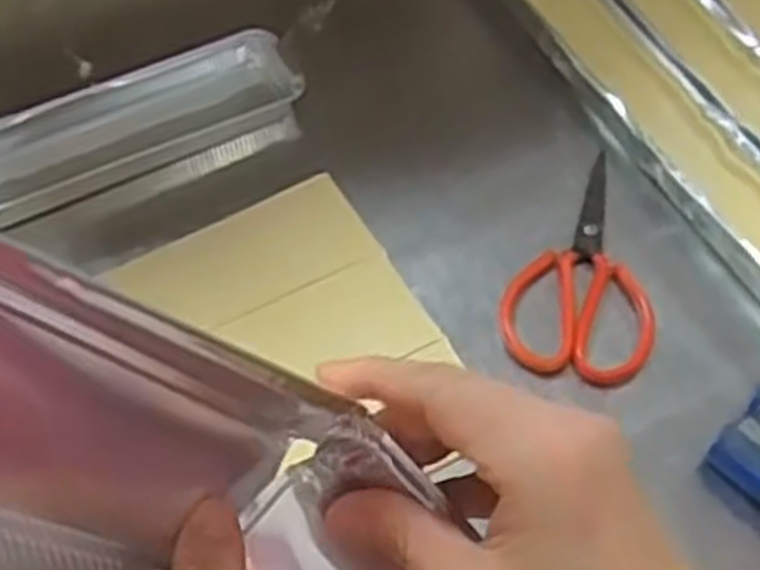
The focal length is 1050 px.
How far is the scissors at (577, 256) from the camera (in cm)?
72.9
